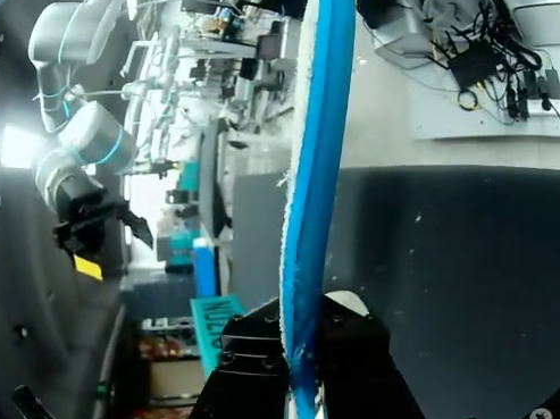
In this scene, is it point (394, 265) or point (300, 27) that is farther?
point (300, 27)

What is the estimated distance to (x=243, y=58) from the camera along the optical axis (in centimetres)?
203.4

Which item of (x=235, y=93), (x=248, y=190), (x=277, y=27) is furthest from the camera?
(x=235, y=93)

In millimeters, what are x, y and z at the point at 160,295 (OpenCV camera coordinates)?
(-1002, 706, 1727)

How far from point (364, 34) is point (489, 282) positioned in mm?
1595

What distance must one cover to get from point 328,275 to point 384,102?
1104 millimetres

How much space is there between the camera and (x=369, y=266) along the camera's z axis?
0.735 ft

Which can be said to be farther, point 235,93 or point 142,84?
point 235,93

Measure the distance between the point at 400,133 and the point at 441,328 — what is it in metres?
1.050

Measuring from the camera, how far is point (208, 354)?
1.547 feet

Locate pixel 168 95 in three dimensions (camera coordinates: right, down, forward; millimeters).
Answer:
(-961, -948, 1712)

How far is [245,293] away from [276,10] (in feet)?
6.774

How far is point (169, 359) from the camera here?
129.07 inches

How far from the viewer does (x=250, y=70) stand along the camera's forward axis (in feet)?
6.882

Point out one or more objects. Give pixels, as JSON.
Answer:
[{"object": "insole", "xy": [316, 158]}]

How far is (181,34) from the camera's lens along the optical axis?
1397 mm

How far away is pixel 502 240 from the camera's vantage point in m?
0.104

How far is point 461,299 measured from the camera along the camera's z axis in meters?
0.129
